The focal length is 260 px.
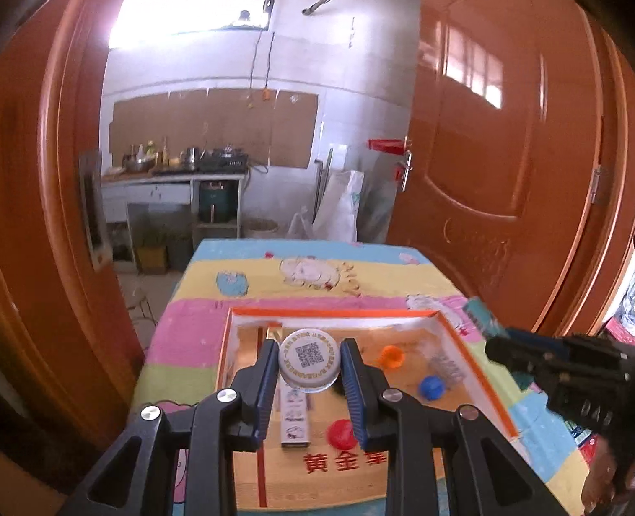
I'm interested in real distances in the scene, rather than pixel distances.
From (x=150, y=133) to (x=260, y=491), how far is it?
235.0 cm

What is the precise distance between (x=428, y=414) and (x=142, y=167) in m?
1.954

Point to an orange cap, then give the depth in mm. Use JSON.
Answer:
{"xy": [392, 357], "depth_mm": 284}

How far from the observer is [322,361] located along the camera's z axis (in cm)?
10.7

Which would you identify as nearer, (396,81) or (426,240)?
(426,240)

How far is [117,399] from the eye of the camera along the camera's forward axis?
0.550ft

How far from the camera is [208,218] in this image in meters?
1.680

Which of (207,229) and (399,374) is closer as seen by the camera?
(399,374)

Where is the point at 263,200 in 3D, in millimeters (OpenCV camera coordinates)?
(-443, -479, 2080)

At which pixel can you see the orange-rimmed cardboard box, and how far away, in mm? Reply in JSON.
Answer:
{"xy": [334, 313], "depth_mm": 322}

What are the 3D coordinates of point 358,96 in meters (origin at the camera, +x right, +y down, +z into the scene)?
(0.359, -1.407, 1.889)

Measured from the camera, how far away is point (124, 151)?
1.607 metres

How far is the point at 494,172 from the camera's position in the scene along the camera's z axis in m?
0.603

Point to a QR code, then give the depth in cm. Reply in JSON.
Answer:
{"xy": [310, 360], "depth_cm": 10.8}

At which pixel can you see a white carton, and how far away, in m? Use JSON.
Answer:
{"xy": [295, 419], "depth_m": 0.194}

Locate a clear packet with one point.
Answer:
(447, 364)

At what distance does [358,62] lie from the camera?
5.706 feet

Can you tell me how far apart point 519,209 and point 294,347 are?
72.0 centimetres

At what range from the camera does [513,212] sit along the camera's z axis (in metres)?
0.550

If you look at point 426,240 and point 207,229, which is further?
point 207,229

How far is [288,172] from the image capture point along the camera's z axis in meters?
2.038

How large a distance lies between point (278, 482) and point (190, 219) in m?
1.890

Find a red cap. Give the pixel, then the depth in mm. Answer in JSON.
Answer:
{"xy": [340, 434], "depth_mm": 186}
